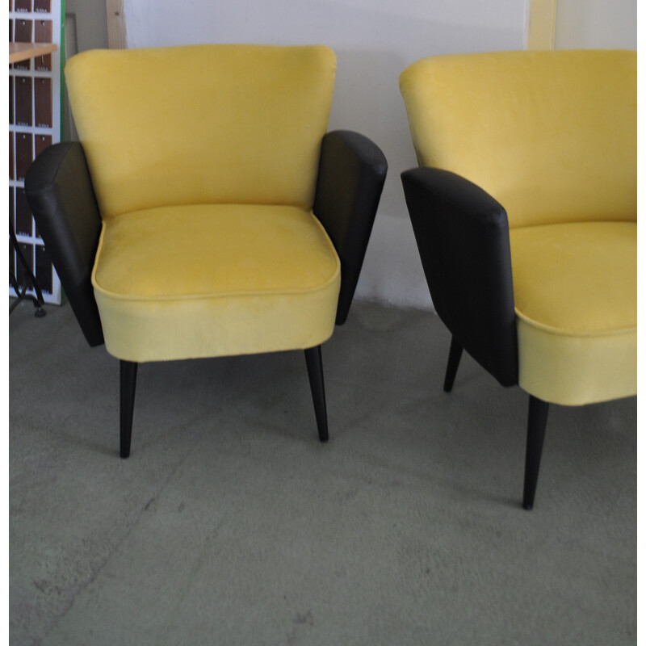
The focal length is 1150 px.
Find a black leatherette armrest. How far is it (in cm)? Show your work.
Position in the image: (466, 265)
Edges: (434, 168), (508, 384)
Size in pixels = √((508 − 434)² + (384 − 168)²) = 228 px
Real size ≈ 41.5 cm
Distance = focal length × real size / size in pixels = 1150 × 41.5 / 228 = 209.3 cm
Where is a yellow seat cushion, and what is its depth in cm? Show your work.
Position in the image: (216, 282)
Edges: (94, 287), (339, 274)
Size in pixels = √((339 − 94)² + (287 − 274)²) = 245 px
Real size ≈ 46.9 cm
Distance = focal length × real size / size in pixels = 1150 × 46.9 / 245 = 220.1 cm
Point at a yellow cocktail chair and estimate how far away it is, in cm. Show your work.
Position in the image: (532, 219)
Edges: (506, 54), (532, 503)
Size in pixels = √((532 − 506)² + (503 − 54)²) = 450 px
Real size ≈ 89.6 cm
Distance = focal length × real size / size in pixels = 1150 × 89.6 / 450 = 229.0 cm
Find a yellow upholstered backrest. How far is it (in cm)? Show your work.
Position in the image: (201, 123)
Edges: (77, 127), (327, 120)
Size in pixels = √((327 − 77)² + (127 − 120)²) = 250 px
Real size ≈ 54.4 cm
Distance = focal length × real size / size in pixels = 1150 × 54.4 / 250 = 250.2 cm
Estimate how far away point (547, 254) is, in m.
2.19
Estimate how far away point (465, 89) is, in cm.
233.7
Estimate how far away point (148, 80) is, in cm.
249.3
